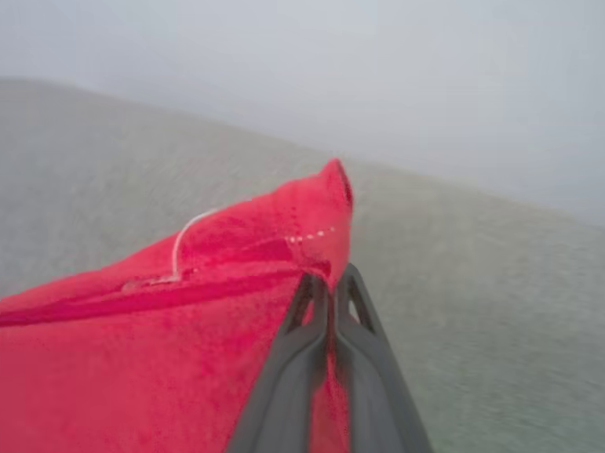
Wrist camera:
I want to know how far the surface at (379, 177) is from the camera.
The camera is 25.4 centimetres from the surface at (379, 177).
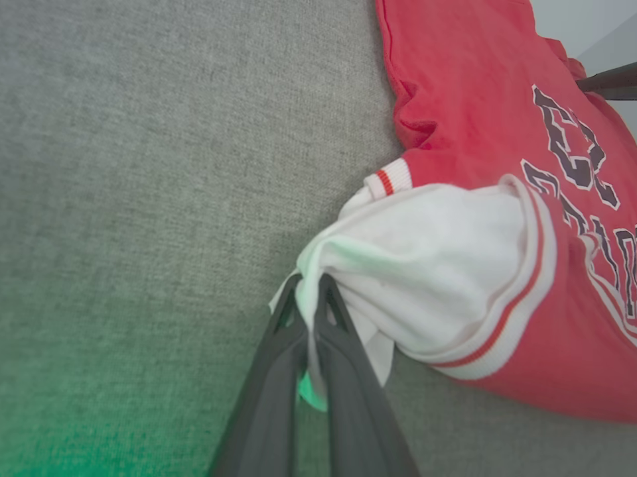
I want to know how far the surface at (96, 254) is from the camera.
The camera is 7.9 centimetres from the surface at (96, 254).
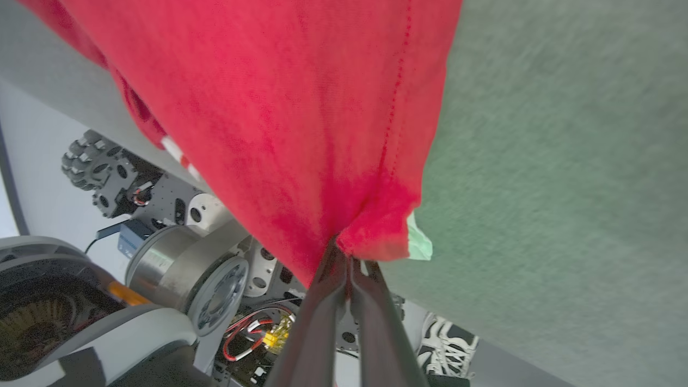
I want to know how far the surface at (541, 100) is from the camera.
The camera is 9.0 centimetres from the surface at (541, 100).
